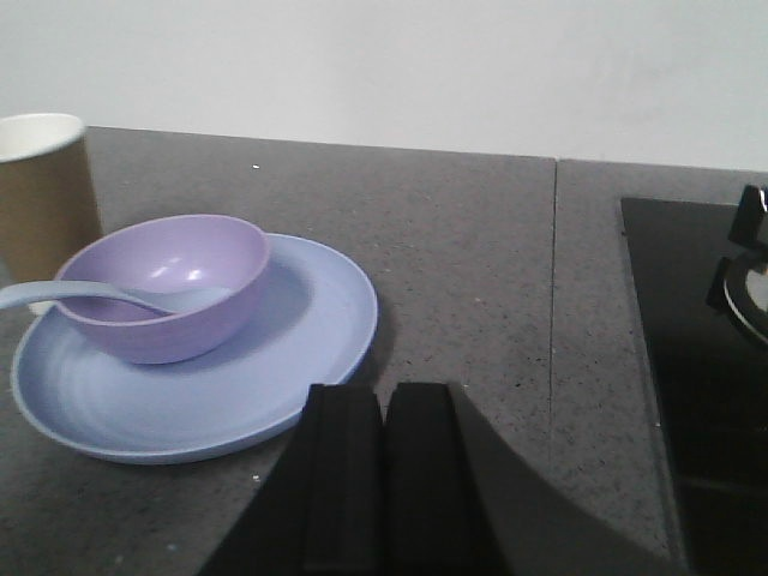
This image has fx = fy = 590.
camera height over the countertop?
Around 10.3 inches
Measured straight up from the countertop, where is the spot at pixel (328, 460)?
Around 7.5 inches
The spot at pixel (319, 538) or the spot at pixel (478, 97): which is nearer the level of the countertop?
The spot at pixel (478, 97)
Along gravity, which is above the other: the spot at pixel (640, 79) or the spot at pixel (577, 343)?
The spot at pixel (640, 79)
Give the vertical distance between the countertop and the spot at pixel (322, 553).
Around 7.7 inches
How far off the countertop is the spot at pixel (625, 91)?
Around 3.0 inches
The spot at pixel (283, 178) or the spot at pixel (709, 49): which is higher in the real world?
The spot at pixel (709, 49)
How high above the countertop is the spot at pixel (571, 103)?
Around 2.4 inches
